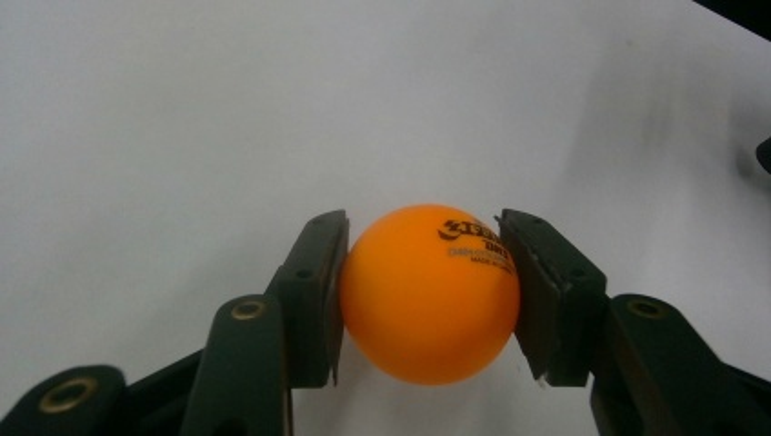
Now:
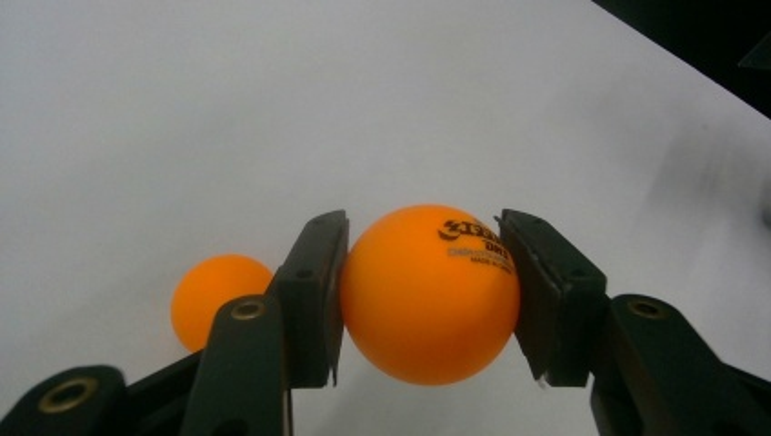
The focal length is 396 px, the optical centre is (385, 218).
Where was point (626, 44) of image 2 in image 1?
out of view
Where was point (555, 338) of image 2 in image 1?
on the gripper
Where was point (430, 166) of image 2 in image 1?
[113, 235]
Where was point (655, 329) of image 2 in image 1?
on the gripper
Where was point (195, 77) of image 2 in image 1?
out of view
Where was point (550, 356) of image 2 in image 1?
on the gripper
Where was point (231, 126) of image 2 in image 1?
out of view
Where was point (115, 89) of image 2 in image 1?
out of view
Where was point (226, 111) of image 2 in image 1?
out of view
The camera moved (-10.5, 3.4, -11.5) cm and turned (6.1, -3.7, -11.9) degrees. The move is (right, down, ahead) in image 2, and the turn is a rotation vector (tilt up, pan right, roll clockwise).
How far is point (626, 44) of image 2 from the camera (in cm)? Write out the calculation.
Same point in image 1: out of view, so can't triangulate
Estimated depth ≈ 38.8 cm
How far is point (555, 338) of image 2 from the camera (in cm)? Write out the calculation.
Same point in image 1: it moves with the camera, so can't triangulate
Estimated depth ≈ 6.4 cm
